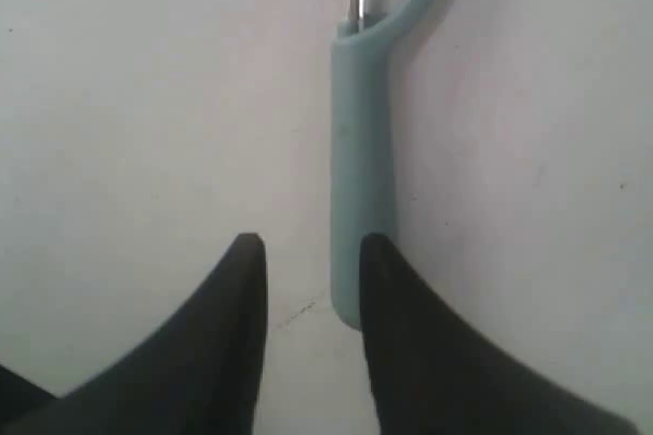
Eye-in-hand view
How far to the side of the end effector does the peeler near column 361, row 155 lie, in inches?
right 0.7

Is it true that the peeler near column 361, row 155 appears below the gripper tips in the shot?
no

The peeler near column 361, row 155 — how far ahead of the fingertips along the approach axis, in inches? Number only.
2.2

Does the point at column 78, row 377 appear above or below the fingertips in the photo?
below

